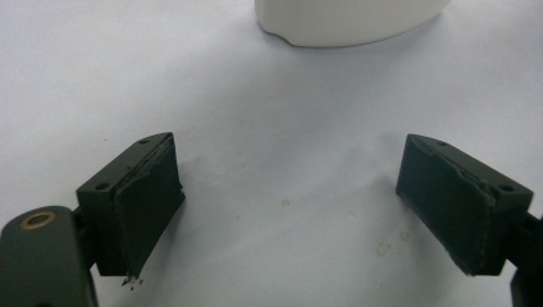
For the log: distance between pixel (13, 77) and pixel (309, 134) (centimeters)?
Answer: Close to 13.1 cm.
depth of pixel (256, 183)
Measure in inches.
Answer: It's roughly 4.1 in from the lens.
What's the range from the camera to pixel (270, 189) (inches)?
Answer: Its depth is about 4.0 in.
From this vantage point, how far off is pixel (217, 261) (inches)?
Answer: 3.6 in, roughly.
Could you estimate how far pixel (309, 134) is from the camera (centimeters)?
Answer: It's about 11.2 cm away.
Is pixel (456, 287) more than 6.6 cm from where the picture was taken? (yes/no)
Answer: yes
